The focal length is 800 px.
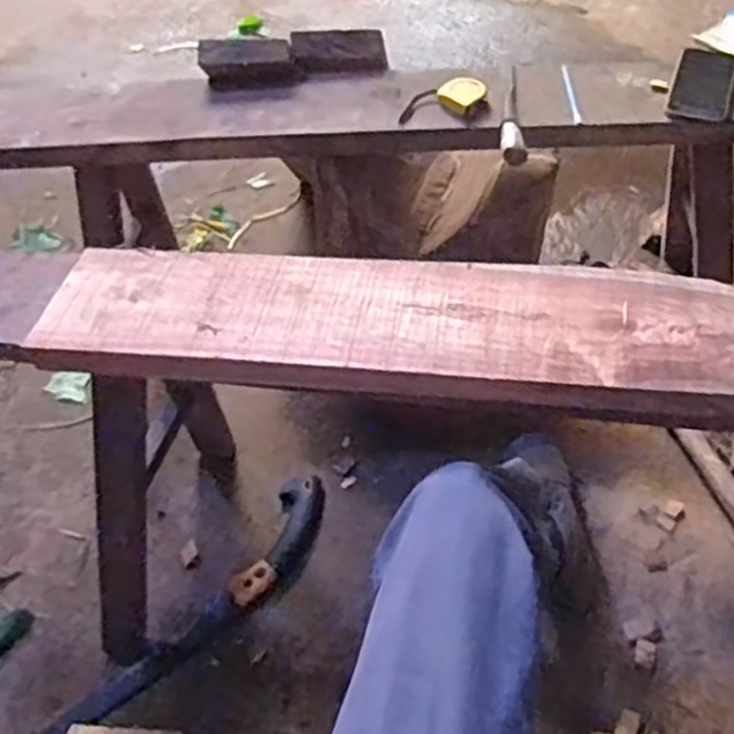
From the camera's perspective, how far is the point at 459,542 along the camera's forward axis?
2.027ft

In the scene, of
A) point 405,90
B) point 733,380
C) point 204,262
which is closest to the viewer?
point 733,380

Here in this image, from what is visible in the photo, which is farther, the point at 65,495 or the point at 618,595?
the point at 65,495

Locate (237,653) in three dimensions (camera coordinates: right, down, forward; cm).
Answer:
(-15.6, 35.1, 107.6)

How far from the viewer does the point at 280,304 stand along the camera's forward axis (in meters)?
0.751

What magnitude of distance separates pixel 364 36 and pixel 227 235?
0.671m

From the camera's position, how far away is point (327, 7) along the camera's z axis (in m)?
2.336

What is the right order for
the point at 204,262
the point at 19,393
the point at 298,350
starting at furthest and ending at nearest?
the point at 19,393
the point at 204,262
the point at 298,350

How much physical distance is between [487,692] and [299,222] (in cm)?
123.6

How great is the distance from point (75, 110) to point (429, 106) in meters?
0.496

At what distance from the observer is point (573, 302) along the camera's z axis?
706 millimetres

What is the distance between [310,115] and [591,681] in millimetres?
791

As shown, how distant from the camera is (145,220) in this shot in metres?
1.291

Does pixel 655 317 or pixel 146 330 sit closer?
pixel 655 317

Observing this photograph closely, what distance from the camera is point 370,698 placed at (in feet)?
1.879

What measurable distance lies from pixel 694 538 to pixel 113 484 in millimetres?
741

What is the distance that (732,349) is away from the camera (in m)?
0.648

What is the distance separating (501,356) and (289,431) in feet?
2.189

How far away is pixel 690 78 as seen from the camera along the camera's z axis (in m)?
0.973

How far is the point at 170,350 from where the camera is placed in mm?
736

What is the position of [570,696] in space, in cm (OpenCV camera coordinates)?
(24.7, 38.7, 98.4)

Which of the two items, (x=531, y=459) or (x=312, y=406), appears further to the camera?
(x=312, y=406)

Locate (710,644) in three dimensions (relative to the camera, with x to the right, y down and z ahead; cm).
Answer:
(42.8, 33.9, 99.5)
